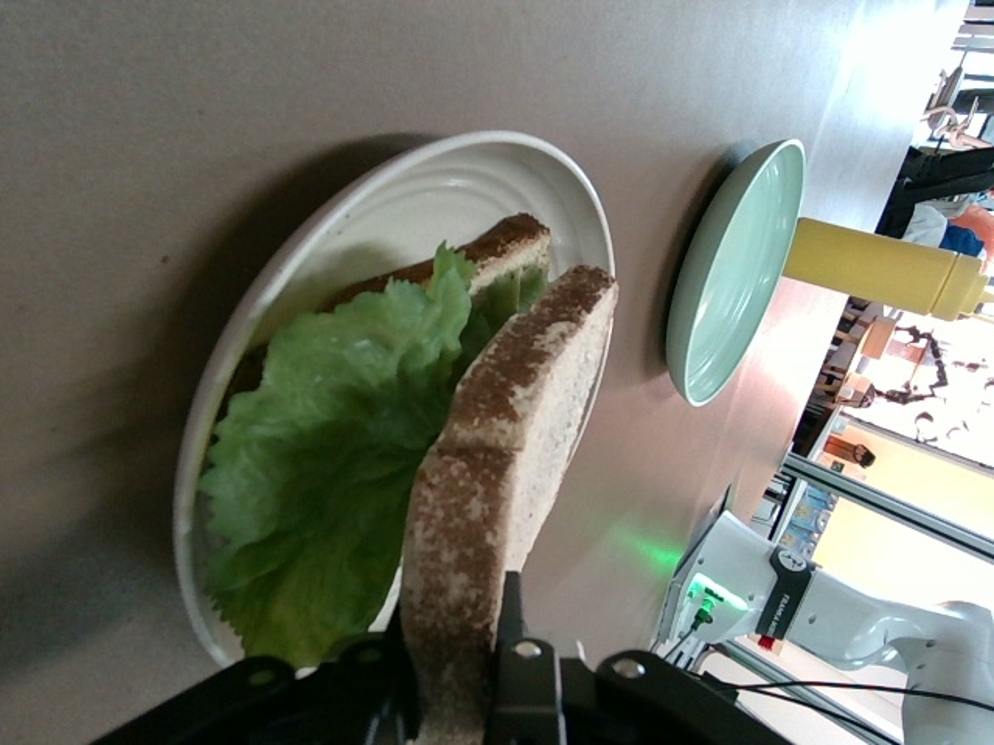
Question: how far left-right is the bottom slice seen at [507, 246] relative to the hand
I need it in millimeters.
Answer: right by 12 millimeters

Question: the top bread slice seen at [497, 452] relative to the jaws, all three axes please
I need it in millimeters.
Answer: right by 10 millimeters, up by 52 millimeters, back by 42 millimeters

Question: how far should the hand go to the side and up or down to be in front of the ruffled lettuce leaf seen at [334, 452]
I need it in millimeters.
Answer: left by 31 millimeters, up by 46 millimeters

Question: According to the camera on the gripper, do we move up or down to point at the bottom slice seen at [507, 246]?
Answer: up

Question: How far ahead of the fingertips, along the approach axis, is the bottom slice seen at [507, 246]? I need it in millimeters.
Answer: 54 millimeters

